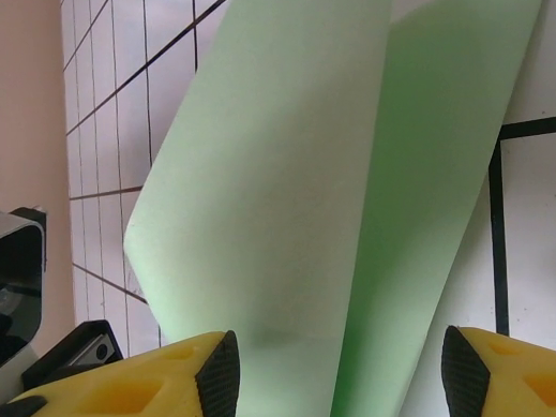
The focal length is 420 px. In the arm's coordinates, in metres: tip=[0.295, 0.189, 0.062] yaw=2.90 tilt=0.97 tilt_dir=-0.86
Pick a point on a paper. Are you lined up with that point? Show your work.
Paper: pixel (456, 51)
Where the gripper would land if it went straight down: (472, 312)
Error right in the picture ≈ 0.002 m
Error up in the picture ≈ 0.077 m
Picture right, in the arm's axes = (cos(yaw), sin(yaw)) = (cos(2.90), sin(2.90)) = (-0.971, 0.239)
Picture up, in the arm's axes = (-sin(yaw), cos(yaw)) = (-0.239, -0.971)
Move = error right · picture right + error up · picture up = 0.002 · (-0.971, 0.239) + 0.077 · (-0.239, -0.971) = (-0.020, -0.074) m
Target = tip + move = (0.295, 0.189) + (-0.020, -0.074) = (0.275, 0.115) m
Length of the move = √((-0.020)² + (-0.074)²) = 0.077 m
Lined up (within 0.02 m)? 0.077 ≥ 0.02, so no
